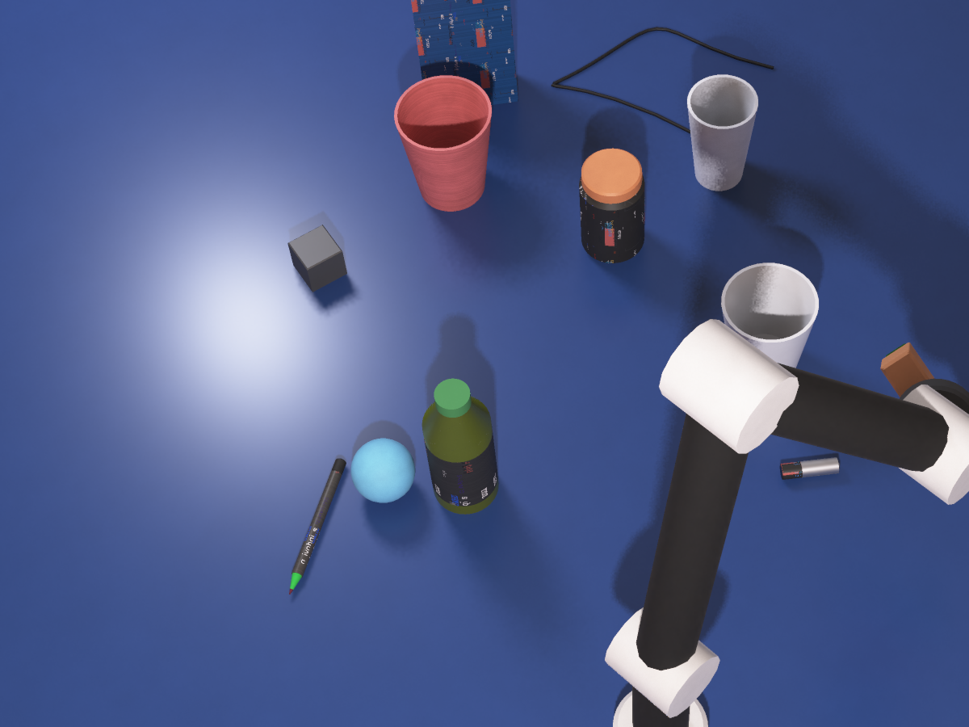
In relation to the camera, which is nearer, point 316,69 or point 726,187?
point 726,187

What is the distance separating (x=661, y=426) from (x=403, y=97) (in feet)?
1.303

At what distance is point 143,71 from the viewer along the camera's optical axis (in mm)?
2010

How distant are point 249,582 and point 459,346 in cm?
29.9

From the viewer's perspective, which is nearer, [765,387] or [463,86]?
[765,387]

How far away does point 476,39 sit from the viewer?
1869 mm

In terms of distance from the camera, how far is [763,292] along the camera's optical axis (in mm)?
1736

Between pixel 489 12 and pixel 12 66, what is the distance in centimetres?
53.4

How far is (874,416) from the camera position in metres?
1.256

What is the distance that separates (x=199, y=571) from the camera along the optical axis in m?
1.689

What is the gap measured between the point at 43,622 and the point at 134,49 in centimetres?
65.7

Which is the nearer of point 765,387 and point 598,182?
point 765,387

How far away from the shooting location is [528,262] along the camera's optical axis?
1846mm

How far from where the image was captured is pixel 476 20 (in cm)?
184.8

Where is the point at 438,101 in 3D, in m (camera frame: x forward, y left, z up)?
(1.854, 0.045, 0.251)

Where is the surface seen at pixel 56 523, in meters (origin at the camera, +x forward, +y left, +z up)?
(1.725, 0.382, -0.142)

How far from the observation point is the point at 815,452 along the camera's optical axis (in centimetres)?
171.3
